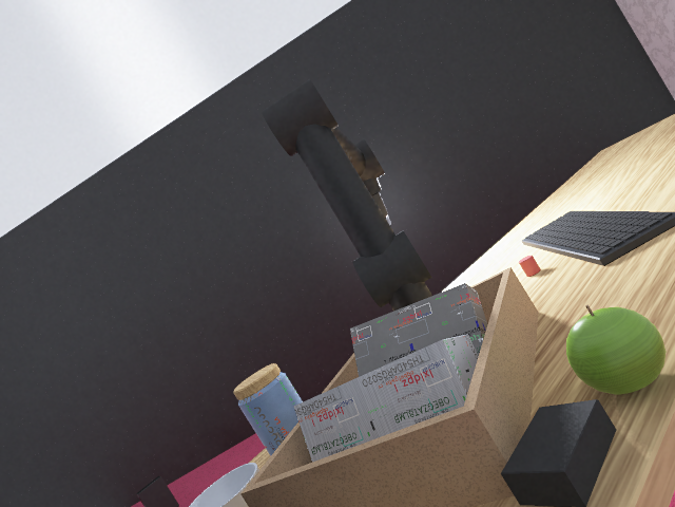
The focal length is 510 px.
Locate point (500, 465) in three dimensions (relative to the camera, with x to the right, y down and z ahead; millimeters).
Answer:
(124, 161, 387)

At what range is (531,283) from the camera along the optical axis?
2.844 ft

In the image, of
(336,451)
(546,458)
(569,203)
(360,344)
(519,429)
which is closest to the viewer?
(546,458)

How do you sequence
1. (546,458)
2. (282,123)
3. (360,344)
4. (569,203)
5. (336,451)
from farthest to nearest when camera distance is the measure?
(569,203), (282,123), (360,344), (336,451), (546,458)

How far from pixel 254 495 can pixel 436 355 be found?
0.22 m

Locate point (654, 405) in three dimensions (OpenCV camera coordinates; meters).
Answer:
(0.245, 0.117, 0.393)

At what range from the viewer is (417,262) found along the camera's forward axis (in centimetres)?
84.1

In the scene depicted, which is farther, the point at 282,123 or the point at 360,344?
the point at 282,123

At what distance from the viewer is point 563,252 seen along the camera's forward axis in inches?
35.19

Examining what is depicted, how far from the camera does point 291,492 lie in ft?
1.56

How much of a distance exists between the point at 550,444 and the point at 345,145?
77.1cm

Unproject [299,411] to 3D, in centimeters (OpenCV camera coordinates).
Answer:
(-4.4, 17.8, 57.6)

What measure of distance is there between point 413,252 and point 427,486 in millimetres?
468

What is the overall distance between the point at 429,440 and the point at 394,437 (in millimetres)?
29

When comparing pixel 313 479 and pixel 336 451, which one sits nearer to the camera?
pixel 313 479

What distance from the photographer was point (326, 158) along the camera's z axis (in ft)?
2.88

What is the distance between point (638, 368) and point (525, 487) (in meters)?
0.13

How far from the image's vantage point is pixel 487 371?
445mm

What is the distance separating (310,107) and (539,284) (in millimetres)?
484

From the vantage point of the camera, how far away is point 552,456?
357mm

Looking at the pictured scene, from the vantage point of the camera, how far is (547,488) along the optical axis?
35.1cm

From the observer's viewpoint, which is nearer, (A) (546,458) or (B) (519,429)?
(A) (546,458)

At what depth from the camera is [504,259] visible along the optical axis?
1.15 m
